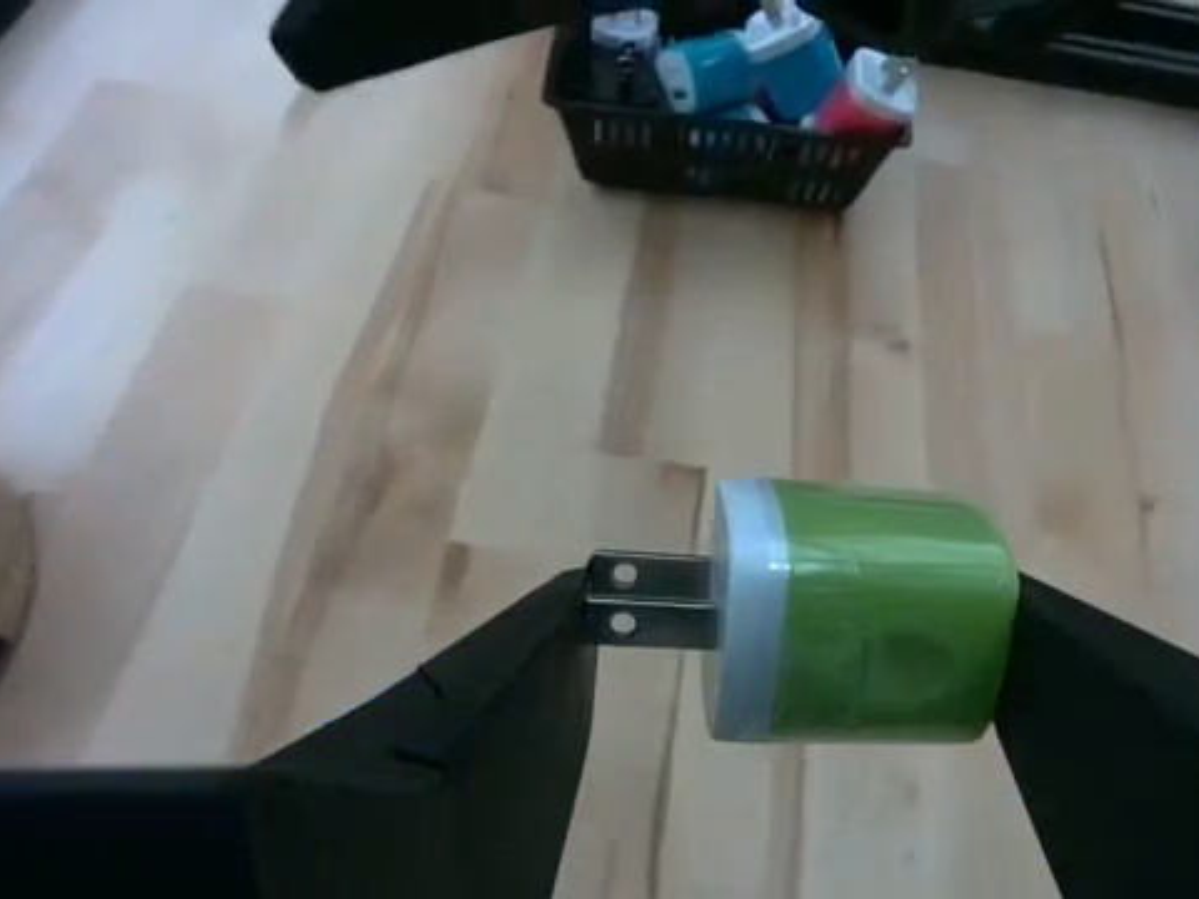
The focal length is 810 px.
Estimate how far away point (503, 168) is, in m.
0.376
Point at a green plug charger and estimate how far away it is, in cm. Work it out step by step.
Location: (878, 620)
Endpoints: (861, 740), (865, 487)
Size in the image = √((865 − 861)² + (740 − 487)²) = 253 px
True size ≈ 2.9 cm
Depth = focal length × true size ÷ size in the image = 810 × 2.9 ÷ 253 = 9.3 cm
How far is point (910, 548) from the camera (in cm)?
8.9
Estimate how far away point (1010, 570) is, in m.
0.091
